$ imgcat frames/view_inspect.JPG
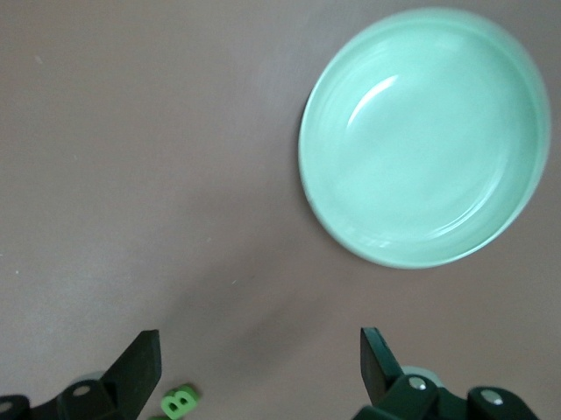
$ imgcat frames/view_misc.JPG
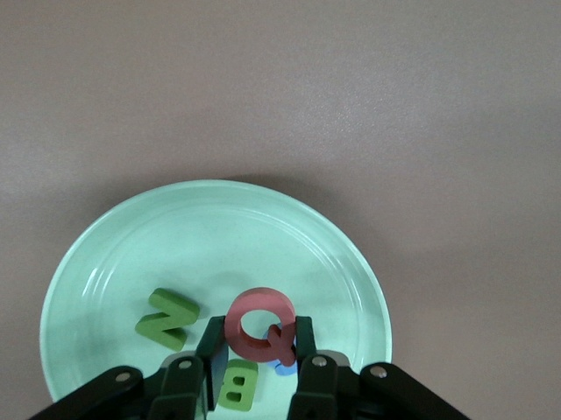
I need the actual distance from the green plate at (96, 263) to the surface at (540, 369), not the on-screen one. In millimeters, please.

287 millimeters.

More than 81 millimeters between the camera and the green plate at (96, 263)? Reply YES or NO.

YES.

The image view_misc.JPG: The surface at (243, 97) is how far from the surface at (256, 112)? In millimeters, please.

12 millimeters.

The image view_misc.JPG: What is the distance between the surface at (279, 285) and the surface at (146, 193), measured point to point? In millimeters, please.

93 millimeters.

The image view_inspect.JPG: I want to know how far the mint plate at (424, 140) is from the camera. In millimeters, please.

292 millimeters.

